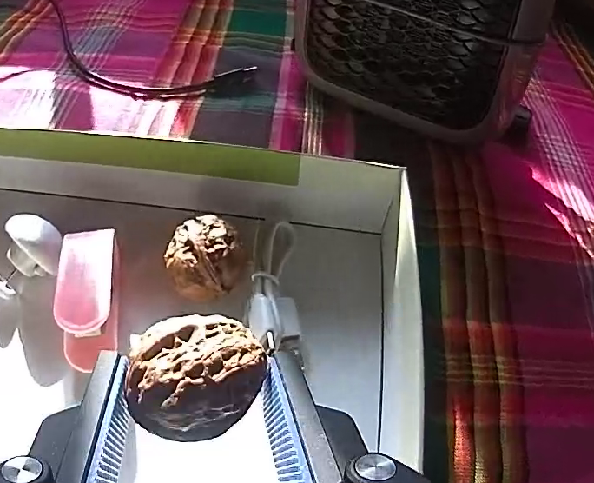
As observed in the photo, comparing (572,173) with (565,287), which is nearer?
(565,287)

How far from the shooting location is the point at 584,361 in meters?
0.184

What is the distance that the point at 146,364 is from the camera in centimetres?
10.8

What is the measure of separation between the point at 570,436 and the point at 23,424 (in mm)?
184

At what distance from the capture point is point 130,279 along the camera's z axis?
0.601 feet

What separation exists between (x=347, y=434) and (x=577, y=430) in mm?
123

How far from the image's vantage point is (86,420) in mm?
87

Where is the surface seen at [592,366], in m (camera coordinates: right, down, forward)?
(0.118, 0.047, 0.182)

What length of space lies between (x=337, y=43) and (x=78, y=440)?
20.6cm

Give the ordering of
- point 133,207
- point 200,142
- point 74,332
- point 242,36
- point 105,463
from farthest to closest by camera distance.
point 242,36, point 133,207, point 200,142, point 74,332, point 105,463

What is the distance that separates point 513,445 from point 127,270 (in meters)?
0.149

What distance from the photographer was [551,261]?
215mm

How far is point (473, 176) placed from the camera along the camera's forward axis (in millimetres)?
243

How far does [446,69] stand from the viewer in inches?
8.62

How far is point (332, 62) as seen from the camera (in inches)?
9.58

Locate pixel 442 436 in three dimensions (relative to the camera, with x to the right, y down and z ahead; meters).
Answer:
(0.049, 0.062, 0.161)

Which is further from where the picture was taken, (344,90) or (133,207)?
(344,90)

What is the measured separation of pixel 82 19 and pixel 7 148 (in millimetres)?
168

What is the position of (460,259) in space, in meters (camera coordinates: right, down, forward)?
(0.067, 0.007, 0.210)

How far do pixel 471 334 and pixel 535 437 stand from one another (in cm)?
4.5

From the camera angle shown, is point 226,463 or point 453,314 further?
point 453,314

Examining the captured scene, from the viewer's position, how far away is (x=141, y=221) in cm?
20.0

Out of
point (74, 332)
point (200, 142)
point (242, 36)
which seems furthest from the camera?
point (242, 36)
